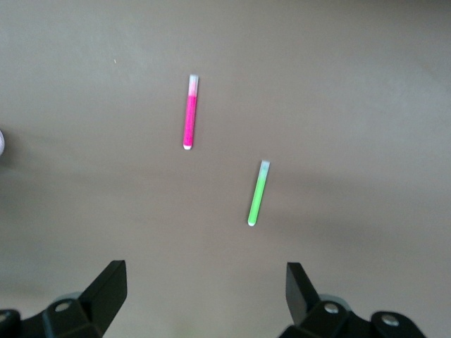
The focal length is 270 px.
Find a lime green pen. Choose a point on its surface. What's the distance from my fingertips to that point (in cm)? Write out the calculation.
Where the fingertips would meet: at (209, 269), depth: about 16.4 cm
Lime green pen: at (265, 163), depth: about 52.3 cm
Ahead = object depth - fingertip depth = 52.3 - 16.4 = 35.9 cm
Right of the fingertips: about 8.4 cm
Down from the fingertips: about -7.2 cm
Distance = sqrt(ahead^2 + right^2 + down^2) = sqrt(35.9^2 + 8.4^2 + (-7.2)^2) = 37.6 cm
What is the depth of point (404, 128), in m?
0.508
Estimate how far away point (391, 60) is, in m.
0.482
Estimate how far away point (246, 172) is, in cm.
53.1
